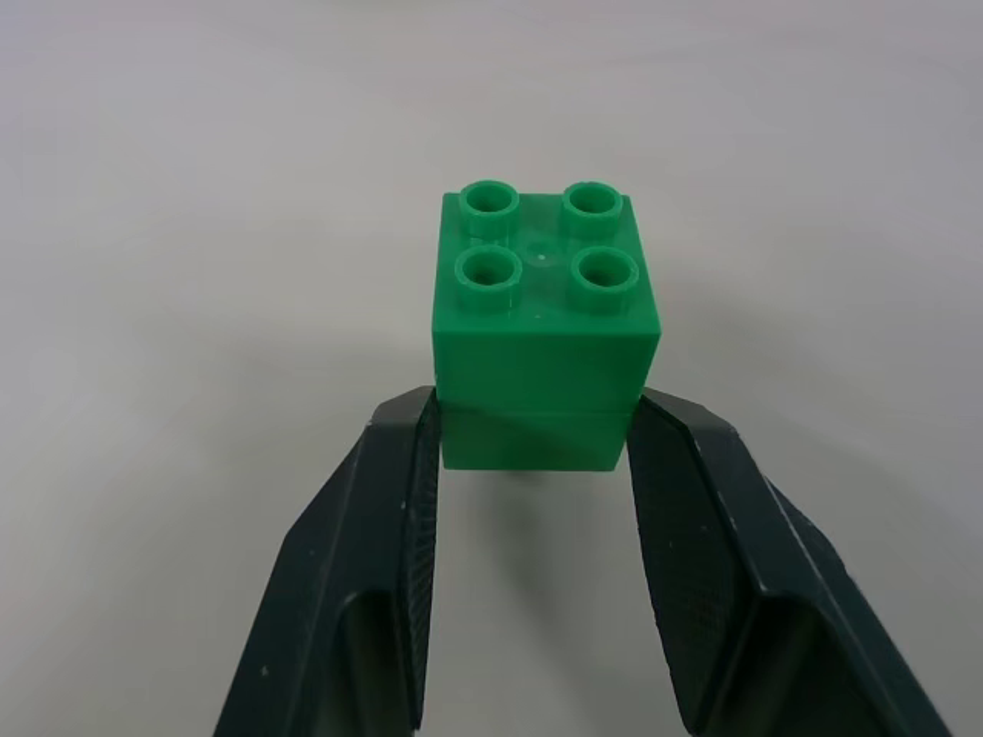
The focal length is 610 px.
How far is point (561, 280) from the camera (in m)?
0.090
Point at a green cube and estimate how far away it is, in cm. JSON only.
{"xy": [547, 330], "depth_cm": 8.4}
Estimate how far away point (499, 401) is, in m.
0.095
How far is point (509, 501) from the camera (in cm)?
10.3
